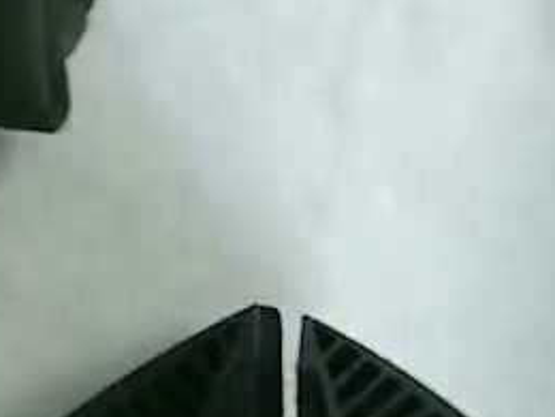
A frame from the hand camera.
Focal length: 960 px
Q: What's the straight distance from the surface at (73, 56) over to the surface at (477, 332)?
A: 6.8 centimetres
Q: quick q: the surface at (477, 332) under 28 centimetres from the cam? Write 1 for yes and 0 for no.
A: 1
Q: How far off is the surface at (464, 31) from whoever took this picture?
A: 13.7 centimetres
